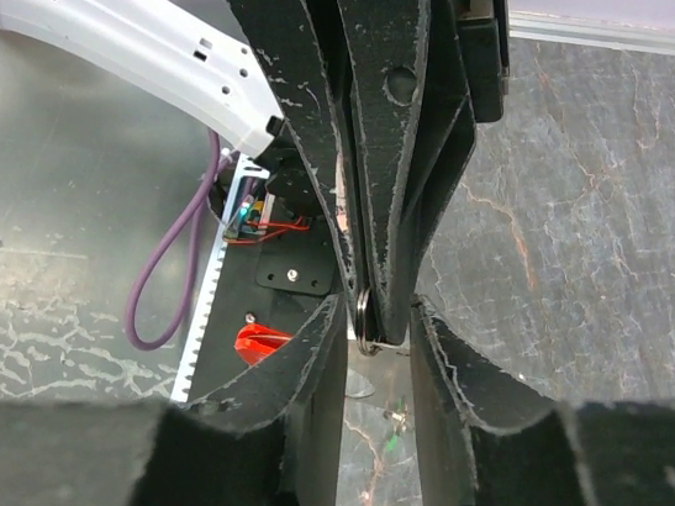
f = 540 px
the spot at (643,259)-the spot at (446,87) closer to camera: the spot at (446,87)
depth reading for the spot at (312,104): 138 millimeters
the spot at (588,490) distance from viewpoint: 29 millimeters
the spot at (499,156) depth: 521 millimeters
